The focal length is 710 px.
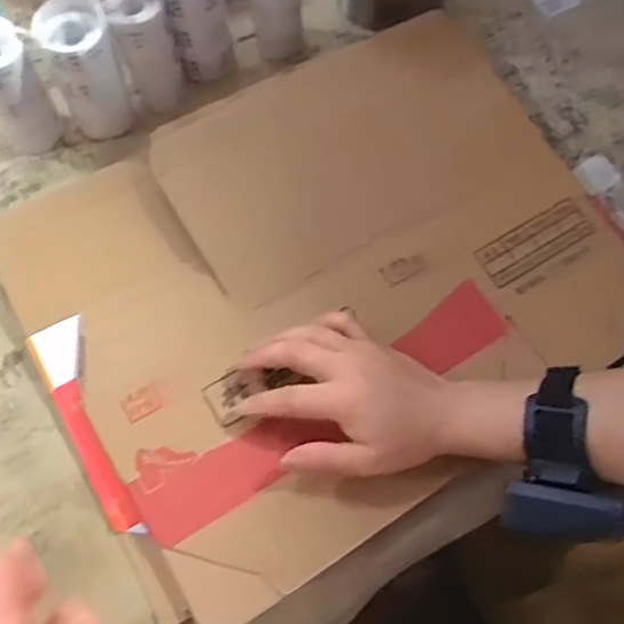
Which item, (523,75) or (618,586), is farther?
(523,75)

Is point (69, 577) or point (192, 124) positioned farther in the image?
point (192, 124)

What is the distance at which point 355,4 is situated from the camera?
66.6 cm

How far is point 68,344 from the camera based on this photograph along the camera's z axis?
1.709ft

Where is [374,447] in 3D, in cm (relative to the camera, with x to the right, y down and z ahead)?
(4.0, 8.7, 45.8)

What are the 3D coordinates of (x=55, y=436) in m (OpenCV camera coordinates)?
(-0.182, 0.088, 0.513)

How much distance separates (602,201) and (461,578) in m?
0.383

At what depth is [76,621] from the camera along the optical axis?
0.962ft

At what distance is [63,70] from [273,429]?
0.319 meters

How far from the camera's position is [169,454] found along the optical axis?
49.2 cm

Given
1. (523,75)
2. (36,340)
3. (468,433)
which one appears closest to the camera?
(468,433)

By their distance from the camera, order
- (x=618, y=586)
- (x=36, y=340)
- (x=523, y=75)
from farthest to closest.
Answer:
1. (x=523, y=75)
2. (x=618, y=586)
3. (x=36, y=340)

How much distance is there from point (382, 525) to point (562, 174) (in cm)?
32.3

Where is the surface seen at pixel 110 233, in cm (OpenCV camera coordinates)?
(-16.0, -6.3, 56.6)

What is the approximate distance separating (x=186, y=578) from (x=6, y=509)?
0.448 feet

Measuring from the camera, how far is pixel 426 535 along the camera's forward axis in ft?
1.638

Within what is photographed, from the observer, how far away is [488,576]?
69.0cm

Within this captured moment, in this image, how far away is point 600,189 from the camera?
0.610 m

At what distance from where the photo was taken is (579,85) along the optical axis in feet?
2.221

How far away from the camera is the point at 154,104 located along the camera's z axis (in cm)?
62.8

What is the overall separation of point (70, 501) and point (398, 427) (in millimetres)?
230

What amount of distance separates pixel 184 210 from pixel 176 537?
0.239 meters

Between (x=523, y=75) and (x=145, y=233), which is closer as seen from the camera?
(x=145, y=233)
